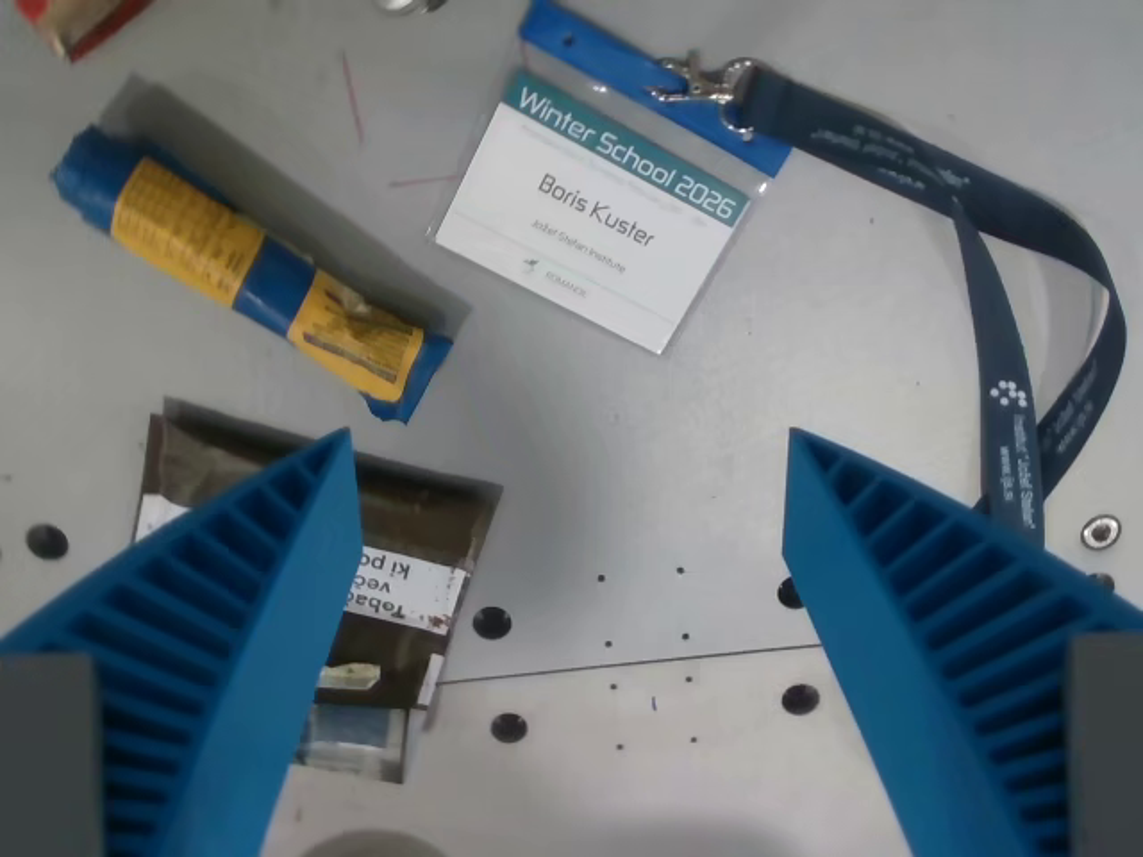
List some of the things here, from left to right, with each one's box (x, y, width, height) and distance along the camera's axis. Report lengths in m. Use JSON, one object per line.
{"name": "blue and yellow roll", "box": [54, 127, 398, 294], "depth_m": 0.380}
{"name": "name badge with lanyard", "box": [434, 34, 355, 320], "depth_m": 0.415}
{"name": "name badge with lanyard", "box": [521, 2, 606, 559], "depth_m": 0.398}

